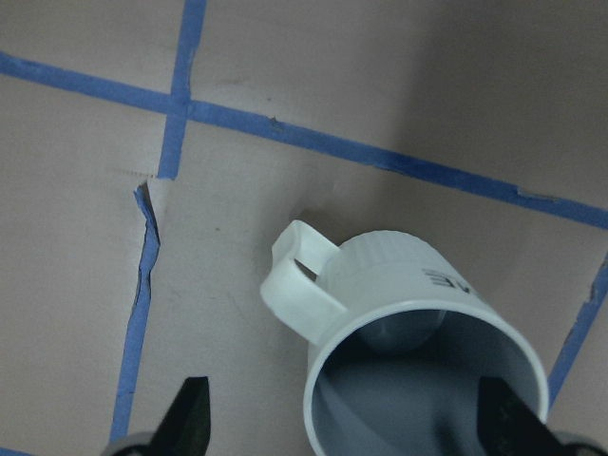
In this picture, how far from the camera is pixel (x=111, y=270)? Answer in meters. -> 0.239 m
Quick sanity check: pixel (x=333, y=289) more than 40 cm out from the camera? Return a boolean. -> False
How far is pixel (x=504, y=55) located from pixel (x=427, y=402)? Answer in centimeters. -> 16.9 cm
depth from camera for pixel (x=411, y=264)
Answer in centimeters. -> 17.7 cm
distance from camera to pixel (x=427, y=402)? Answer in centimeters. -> 21.1 cm
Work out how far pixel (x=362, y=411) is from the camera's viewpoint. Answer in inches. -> 8.0 in
